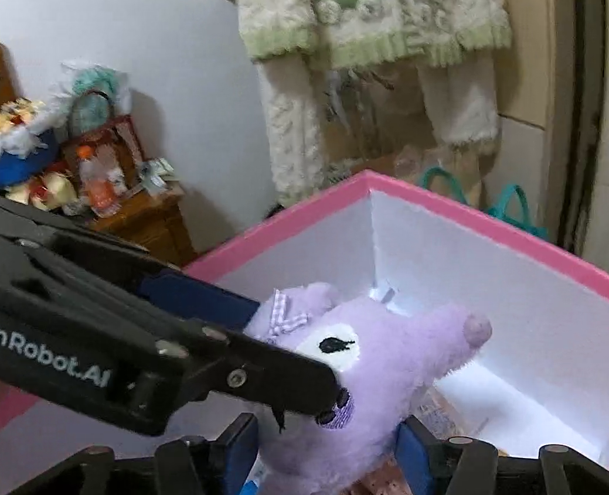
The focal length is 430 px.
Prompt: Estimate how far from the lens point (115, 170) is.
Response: That's 100.6 centimeters.

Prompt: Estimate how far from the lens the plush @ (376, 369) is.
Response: That's 13.7 centimeters.

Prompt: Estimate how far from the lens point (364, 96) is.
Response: That's 131.4 centimeters.

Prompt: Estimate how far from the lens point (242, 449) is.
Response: That's 11.3 centimeters.

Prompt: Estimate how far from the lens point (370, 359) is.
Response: That's 14.0 centimeters.

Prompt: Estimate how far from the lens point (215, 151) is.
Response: That's 141.1 centimeters.

